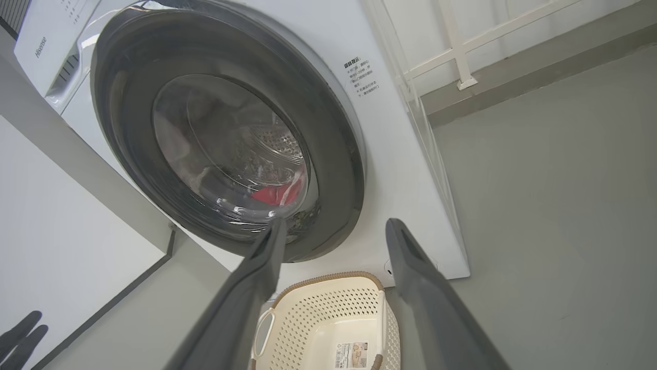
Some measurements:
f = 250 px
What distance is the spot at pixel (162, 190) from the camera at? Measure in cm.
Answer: 49.3 centimeters.
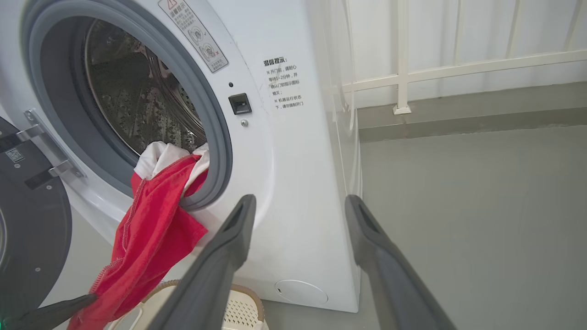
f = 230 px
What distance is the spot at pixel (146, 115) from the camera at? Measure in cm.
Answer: 56.3 centimeters.
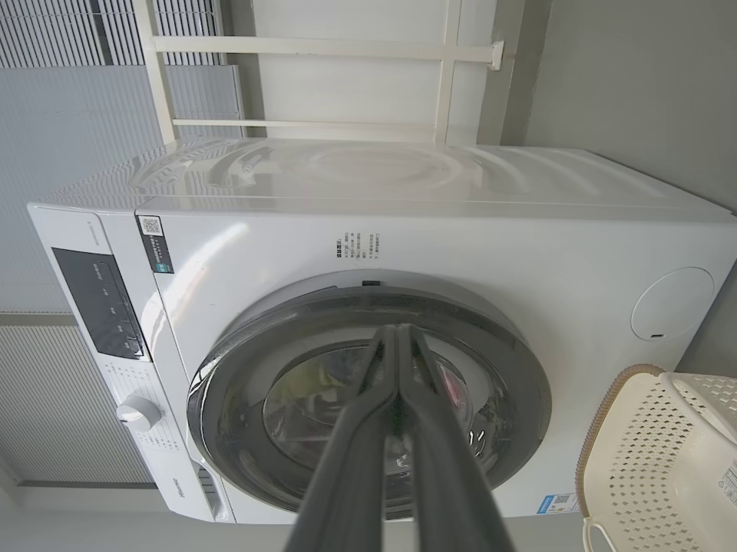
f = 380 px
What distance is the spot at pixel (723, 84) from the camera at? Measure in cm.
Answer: 42.4 centimeters.
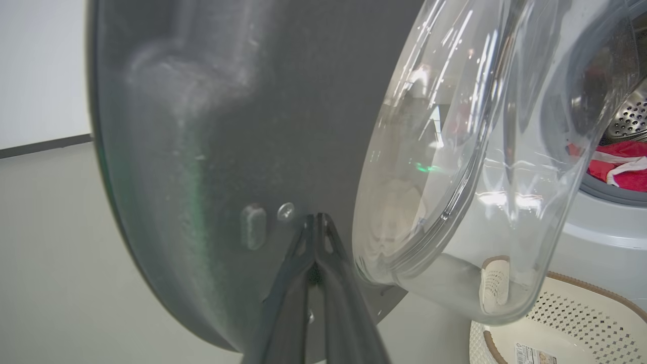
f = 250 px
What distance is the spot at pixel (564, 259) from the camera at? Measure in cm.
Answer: 44.3 centimeters.
